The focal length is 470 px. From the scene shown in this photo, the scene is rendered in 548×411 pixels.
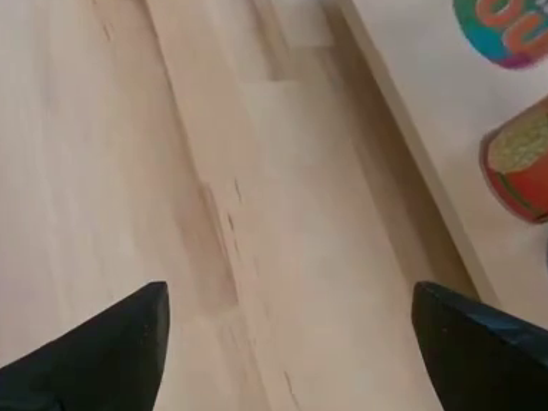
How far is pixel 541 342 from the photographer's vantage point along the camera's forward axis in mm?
73

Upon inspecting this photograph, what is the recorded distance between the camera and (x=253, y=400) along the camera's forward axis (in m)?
0.238

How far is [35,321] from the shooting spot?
0.708 feet

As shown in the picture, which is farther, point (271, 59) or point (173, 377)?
point (271, 59)

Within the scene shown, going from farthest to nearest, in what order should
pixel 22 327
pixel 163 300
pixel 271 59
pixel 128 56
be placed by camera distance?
pixel 271 59 > pixel 128 56 > pixel 22 327 > pixel 163 300

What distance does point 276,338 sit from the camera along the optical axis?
255 millimetres

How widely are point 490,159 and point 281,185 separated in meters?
0.130

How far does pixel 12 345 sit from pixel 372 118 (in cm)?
26.8

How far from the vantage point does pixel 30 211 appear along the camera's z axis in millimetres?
235

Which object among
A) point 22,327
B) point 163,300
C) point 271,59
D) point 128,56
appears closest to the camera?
point 163,300

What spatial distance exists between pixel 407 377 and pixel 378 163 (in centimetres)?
14.1

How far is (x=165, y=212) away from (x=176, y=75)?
0.312ft

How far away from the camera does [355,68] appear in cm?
35.5

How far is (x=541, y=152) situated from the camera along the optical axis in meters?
0.260

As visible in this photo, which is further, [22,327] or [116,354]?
[22,327]

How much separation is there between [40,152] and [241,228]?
0.118m

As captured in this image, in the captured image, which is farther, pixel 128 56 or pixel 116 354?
pixel 128 56

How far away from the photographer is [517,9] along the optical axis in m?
0.191

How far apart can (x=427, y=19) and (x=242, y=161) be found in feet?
0.549

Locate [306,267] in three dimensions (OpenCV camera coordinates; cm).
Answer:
(1.9, 3.7, 27.8)

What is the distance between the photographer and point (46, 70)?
0.875 ft

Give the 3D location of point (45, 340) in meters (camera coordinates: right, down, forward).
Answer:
(-0.110, 0.064, 0.214)

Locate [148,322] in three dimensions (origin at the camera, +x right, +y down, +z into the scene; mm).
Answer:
(-24, 22, 86)
